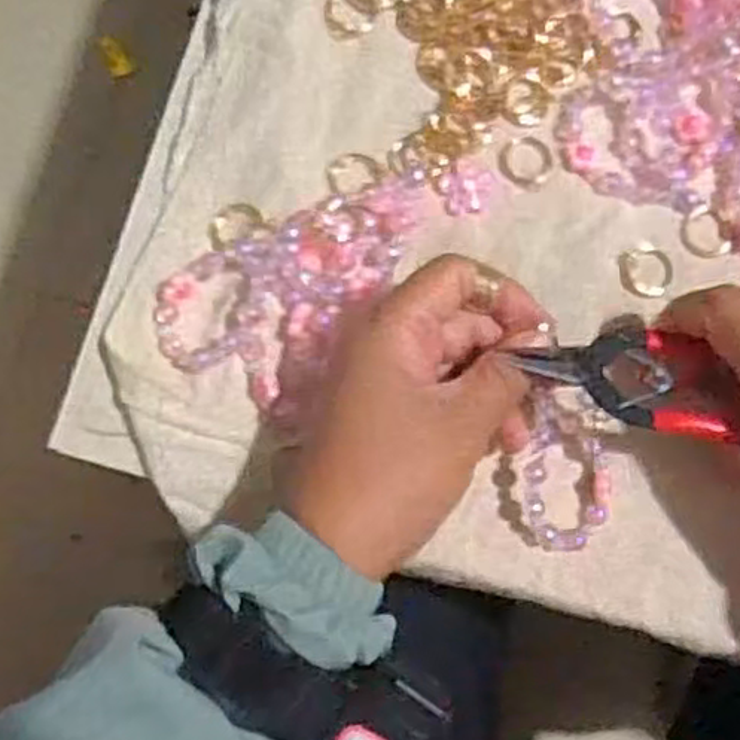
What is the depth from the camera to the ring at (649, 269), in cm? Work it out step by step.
Edges: (618, 272), (673, 272)
True span parallel to the image plane ≈ 2.4 cm
Span in the image = 673 - 618 = 55 px
Focal length ≈ 980 px
Depth = focal length × true span / span in the image = 980 × 2.4 / 55 = 42.8 cm
